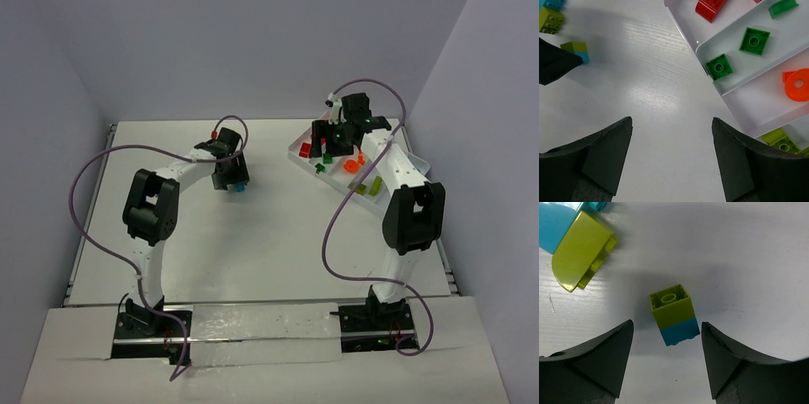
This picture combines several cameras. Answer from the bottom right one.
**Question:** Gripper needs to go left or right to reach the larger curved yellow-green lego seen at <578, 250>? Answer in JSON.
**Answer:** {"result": "left"}

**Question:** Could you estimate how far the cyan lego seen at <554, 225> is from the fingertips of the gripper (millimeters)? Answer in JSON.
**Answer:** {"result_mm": 104}

